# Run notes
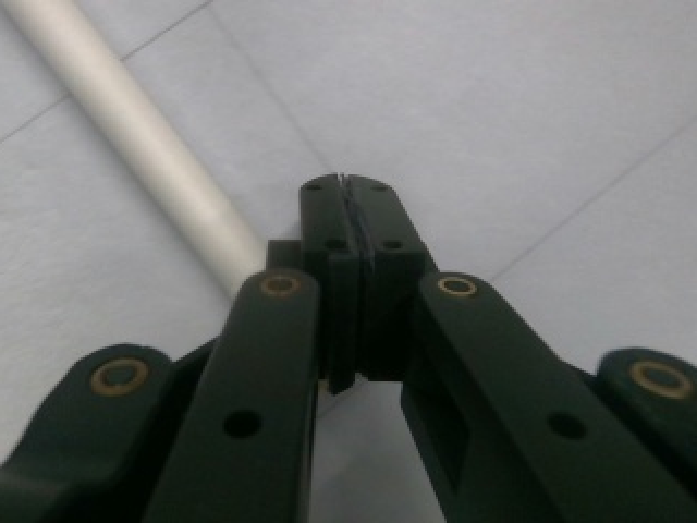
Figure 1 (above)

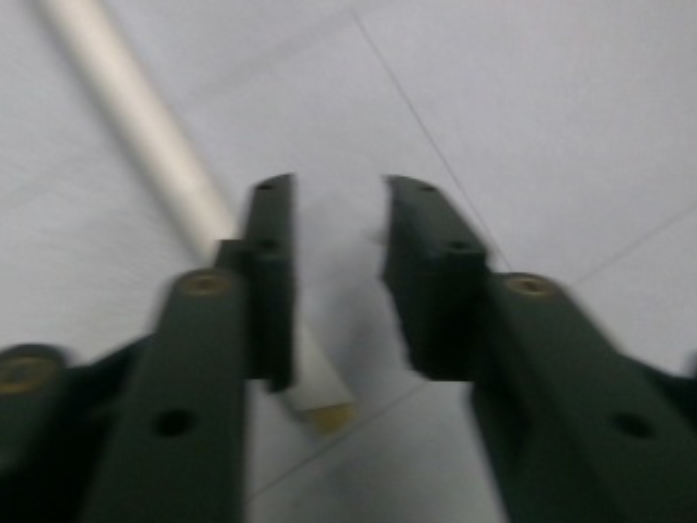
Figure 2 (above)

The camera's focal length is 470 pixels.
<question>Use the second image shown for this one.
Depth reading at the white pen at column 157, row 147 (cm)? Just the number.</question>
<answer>11.6</answer>
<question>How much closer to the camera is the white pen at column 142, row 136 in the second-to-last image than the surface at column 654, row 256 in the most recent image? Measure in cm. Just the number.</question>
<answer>3.0</answer>
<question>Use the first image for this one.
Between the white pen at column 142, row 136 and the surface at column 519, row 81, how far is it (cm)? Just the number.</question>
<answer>9.0</answer>
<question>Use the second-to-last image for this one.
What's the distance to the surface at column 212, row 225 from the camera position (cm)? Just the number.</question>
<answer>10.4</answer>
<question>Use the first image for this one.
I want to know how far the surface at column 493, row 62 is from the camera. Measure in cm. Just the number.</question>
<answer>11.7</answer>
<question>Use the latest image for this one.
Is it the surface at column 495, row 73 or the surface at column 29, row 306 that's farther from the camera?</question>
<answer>surface at column 495, row 73</answer>
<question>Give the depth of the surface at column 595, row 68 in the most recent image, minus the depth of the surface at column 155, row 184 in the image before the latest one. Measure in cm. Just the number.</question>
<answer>3.2</answer>
